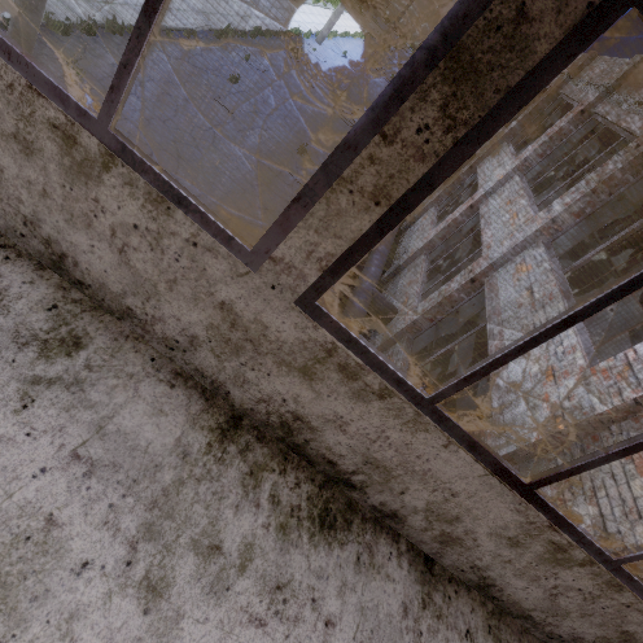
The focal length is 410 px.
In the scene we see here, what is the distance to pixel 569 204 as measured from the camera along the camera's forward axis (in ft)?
22.4

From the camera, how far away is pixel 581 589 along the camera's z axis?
92.9 inches

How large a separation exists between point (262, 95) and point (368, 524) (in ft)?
57.6

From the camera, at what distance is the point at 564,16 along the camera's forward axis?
99cm

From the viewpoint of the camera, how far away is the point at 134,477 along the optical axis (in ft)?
6.13

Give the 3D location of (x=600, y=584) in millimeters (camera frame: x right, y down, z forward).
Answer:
(1559, 1451, 2283)

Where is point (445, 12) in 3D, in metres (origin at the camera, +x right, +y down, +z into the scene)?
(18.70, -46.57, 58.01)

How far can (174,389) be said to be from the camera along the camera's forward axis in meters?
2.18

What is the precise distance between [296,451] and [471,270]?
23.2ft

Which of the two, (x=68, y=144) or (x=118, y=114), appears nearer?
(x=118, y=114)

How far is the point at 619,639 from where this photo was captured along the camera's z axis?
2.54m

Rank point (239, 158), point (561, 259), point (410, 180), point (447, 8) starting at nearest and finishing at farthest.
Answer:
point (410, 180), point (561, 259), point (239, 158), point (447, 8)

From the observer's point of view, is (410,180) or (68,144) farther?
(68,144)

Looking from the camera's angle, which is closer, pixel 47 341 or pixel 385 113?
pixel 385 113

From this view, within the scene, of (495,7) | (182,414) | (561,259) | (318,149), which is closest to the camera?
(495,7)

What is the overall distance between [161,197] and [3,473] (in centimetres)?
115

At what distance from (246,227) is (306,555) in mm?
9896

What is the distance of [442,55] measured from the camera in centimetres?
113

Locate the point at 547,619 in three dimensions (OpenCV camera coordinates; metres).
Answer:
(1.44, 1.87, 2.63)

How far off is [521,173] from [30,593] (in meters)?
12.3

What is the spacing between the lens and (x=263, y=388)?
2171mm

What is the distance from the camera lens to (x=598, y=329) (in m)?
9.43

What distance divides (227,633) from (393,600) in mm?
953
